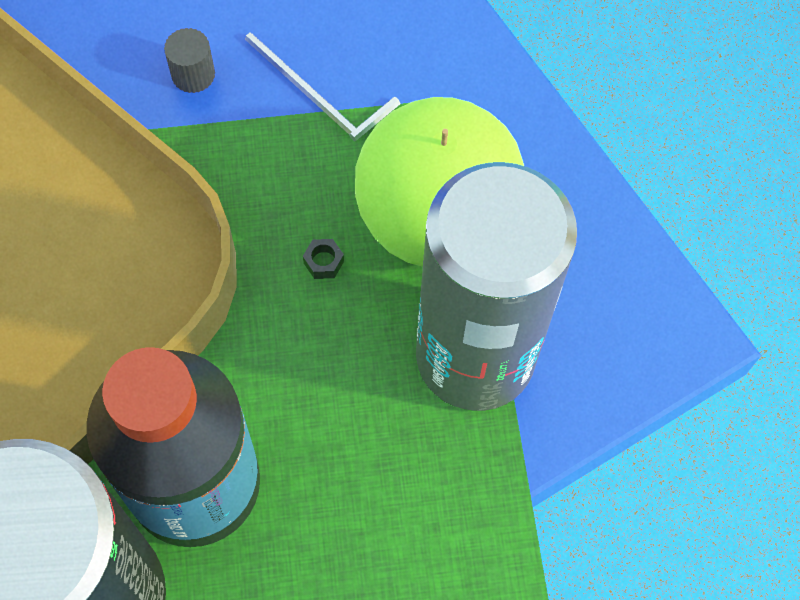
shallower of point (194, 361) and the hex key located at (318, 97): Point (194, 361).
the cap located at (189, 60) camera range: 59.9 centimetres.
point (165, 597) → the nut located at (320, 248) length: 16.8 centimetres.
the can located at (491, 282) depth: 43.6 centimetres.
